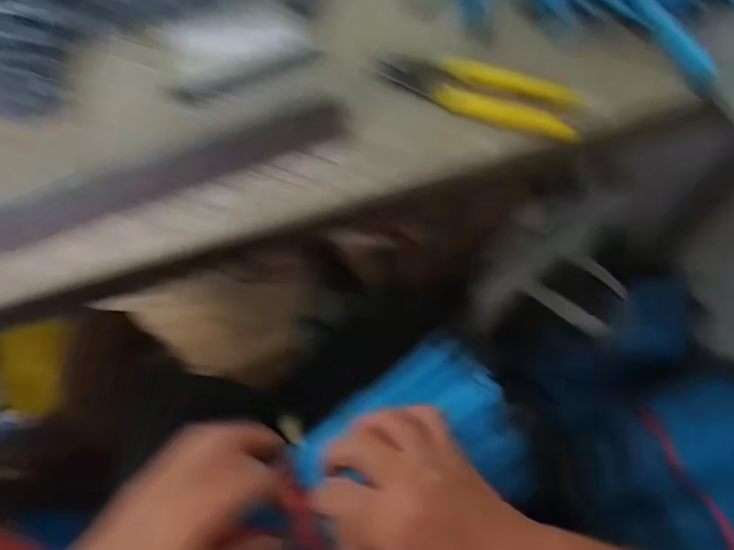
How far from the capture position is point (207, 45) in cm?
41.5

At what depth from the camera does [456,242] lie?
2.421 feet

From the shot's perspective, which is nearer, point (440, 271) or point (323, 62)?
point (323, 62)

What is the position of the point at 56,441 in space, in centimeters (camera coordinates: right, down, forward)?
(-53.5, 28.9, 87.8)

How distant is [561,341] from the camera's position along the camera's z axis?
2.026 ft

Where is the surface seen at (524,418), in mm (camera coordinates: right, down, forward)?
(217, 196, 628)

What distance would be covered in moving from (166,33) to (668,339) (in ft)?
2.63

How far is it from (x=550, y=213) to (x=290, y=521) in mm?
548

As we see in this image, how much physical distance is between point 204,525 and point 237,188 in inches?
8.76

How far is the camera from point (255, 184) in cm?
36.4

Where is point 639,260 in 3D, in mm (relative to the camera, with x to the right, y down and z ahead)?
(466, -26, 761)

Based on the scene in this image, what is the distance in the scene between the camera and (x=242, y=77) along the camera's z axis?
1.320 feet

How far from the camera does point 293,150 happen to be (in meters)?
0.38

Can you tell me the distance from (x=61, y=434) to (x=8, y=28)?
70.8cm

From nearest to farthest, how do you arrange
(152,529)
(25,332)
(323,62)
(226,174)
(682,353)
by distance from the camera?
(152,529) → (226,174) → (323,62) → (682,353) → (25,332)

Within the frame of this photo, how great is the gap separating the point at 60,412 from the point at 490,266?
78.9cm

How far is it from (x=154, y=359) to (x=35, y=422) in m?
0.20

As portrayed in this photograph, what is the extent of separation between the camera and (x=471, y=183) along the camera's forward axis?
732mm

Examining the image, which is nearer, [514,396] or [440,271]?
[514,396]

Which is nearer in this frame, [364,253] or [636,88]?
[636,88]

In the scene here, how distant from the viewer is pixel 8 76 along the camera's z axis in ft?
1.33

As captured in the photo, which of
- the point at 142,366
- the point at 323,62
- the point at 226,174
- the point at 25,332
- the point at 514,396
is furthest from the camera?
the point at 142,366

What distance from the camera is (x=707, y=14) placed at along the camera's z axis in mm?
392
